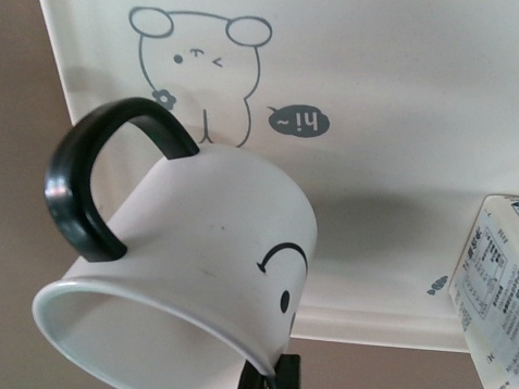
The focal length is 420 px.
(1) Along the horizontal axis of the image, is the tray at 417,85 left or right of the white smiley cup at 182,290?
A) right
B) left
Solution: A
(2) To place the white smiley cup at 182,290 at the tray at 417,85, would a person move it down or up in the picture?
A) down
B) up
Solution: B
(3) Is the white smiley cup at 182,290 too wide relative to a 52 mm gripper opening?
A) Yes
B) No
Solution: A
